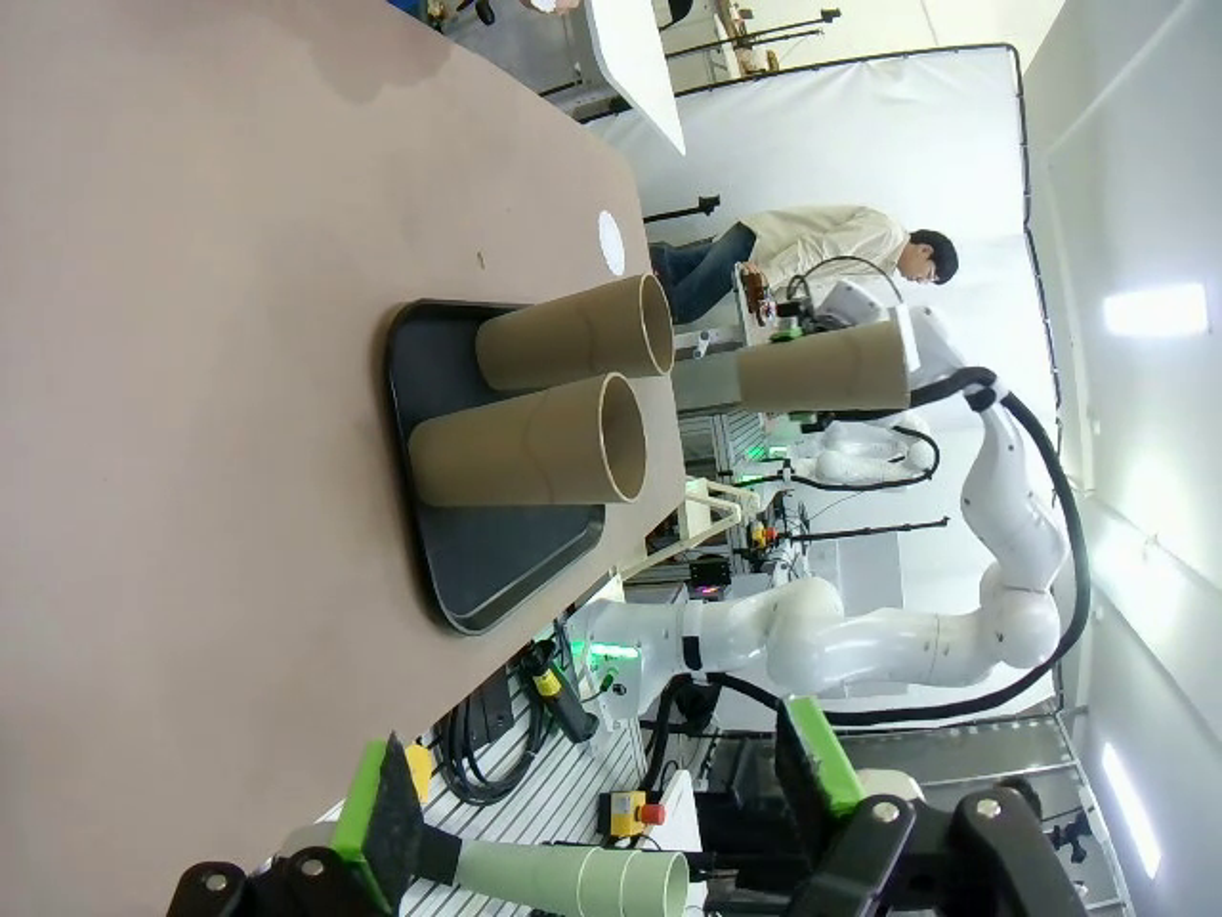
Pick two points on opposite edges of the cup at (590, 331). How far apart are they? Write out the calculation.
Real size ~ 16.4 cm
Opposite edges: (475, 343), (671, 323)
Size in pixels = sqrt((671 - 475)**2 + (343 - 323)**2) = 197 px
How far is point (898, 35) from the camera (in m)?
3.333
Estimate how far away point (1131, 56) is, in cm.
183.0
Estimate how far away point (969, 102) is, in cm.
240.5
